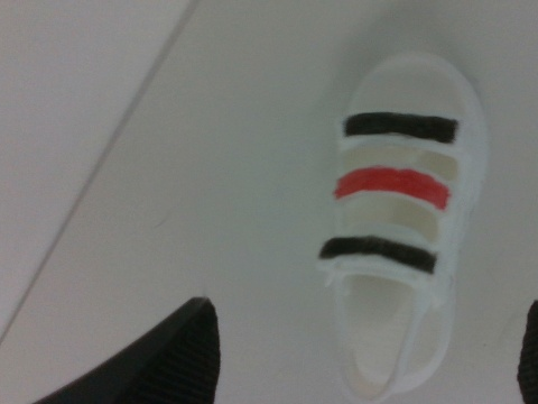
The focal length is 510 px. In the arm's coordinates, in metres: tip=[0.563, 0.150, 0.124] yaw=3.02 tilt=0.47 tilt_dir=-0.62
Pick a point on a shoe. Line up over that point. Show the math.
Shoe: pixel (411, 128)
Where the gripper would land: (428, 276)
Gap right in the image: about -0.012 m
Gap up in the image: about 0.048 m
Image right, in the arm's axes = (cos(yaw), sin(yaw)) = (cos(3.02), sin(3.02)) = (-0.993, 0.121)
Image up, in the arm's axes = (-sin(yaw), cos(yaw)) = (-0.121, -0.993)
Move = gap right * image right + gap up * image up = -0.012 * (-0.993, 0.121) + 0.048 * (-0.121, -0.993) = (0.006, -0.049) m
Goal = tip + move = (0.563, 0.150) + (0.006, -0.049) = (0.569, 0.101) m
Distance to move = sqrt(0.006^2 + (-0.049)^2) = 0.049 m
Lined up to begin with (within 0.02 m)? 0.049 >= 0.02, so no
